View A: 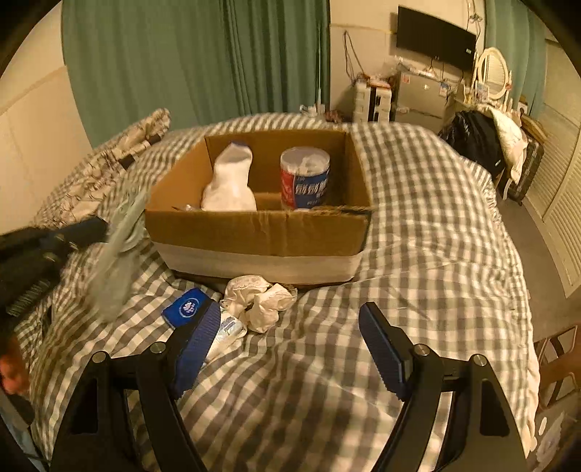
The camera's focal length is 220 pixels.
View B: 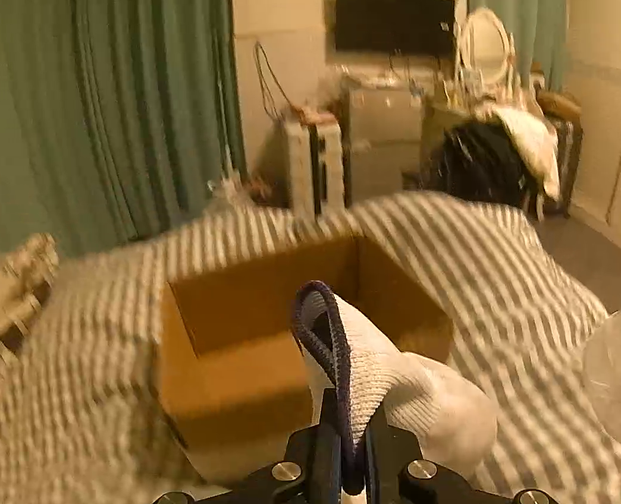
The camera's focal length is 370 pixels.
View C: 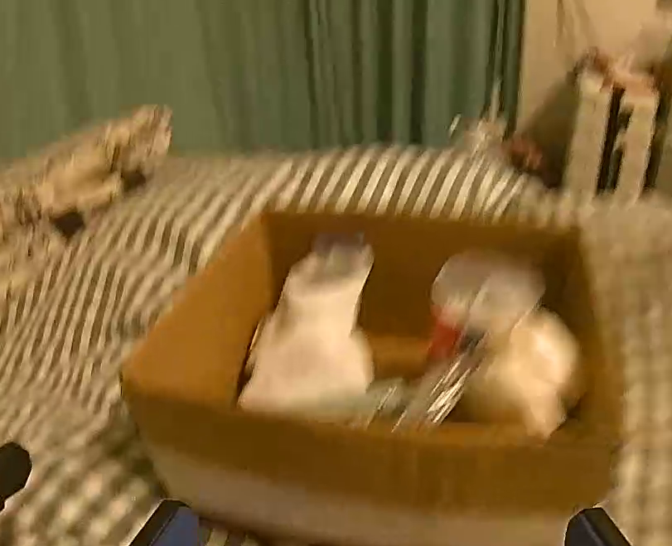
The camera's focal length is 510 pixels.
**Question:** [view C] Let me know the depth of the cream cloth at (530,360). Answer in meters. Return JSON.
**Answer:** {"estimate_m": 0.224}

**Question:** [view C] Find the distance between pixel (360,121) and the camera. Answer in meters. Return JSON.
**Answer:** {"estimate_m": 2.287}

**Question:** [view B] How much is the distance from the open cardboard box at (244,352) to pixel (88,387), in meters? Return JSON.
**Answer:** {"estimate_m": 0.187}

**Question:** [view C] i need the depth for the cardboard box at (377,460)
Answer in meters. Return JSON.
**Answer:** {"estimate_m": 0.178}

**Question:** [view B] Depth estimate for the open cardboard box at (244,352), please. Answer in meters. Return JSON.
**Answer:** {"estimate_m": 0.397}

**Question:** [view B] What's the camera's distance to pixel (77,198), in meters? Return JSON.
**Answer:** {"estimate_m": 1.648}

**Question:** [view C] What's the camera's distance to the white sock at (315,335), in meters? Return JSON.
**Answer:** {"estimate_m": 0.299}

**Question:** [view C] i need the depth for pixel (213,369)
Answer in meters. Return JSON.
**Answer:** {"estimate_m": 0.290}

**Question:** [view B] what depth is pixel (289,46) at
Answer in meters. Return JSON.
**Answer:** {"estimate_m": 1.846}

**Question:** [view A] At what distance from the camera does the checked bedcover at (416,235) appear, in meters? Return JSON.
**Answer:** {"estimate_m": 0.230}

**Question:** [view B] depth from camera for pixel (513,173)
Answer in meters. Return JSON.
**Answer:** {"estimate_m": 1.085}

